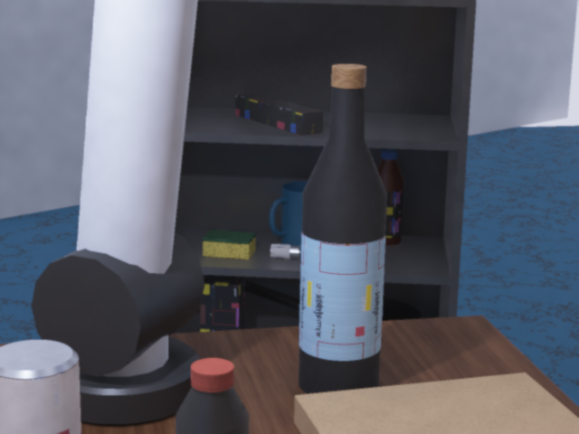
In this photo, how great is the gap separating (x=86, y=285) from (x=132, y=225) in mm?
64

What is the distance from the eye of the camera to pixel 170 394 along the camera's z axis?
100.2cm

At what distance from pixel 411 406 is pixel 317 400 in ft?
0.26

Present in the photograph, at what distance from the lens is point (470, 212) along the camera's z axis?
13.799ft

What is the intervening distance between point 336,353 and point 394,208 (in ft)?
3.61

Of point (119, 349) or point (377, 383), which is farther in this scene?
point (377, 383)

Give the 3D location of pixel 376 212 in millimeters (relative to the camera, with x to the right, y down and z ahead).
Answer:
(77, -4, 1015)

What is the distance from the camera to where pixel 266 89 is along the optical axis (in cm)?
214.6

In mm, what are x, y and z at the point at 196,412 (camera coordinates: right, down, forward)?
(-64, 136, 799)

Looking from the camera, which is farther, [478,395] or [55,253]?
[55,253]

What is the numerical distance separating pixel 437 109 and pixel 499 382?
1.16 meters

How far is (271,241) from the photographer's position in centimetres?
214.3

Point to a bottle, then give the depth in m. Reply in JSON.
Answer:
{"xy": [342, 251], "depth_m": 1.012}

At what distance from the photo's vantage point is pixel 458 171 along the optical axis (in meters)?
1.91

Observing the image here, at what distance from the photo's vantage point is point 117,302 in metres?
0.96

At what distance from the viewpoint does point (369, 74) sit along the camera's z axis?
2.12 m

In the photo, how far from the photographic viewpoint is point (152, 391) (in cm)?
99.0

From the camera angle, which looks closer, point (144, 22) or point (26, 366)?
point (26, 366)
